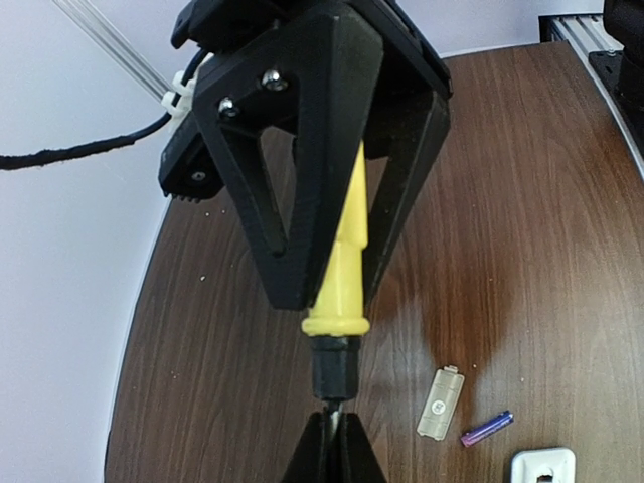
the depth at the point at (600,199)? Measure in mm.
253 mm
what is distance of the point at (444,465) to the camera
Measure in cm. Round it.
23 cm
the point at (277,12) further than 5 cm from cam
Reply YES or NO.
YES
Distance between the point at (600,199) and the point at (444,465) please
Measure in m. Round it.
0.28 m
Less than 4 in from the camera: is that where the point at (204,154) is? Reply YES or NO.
NO
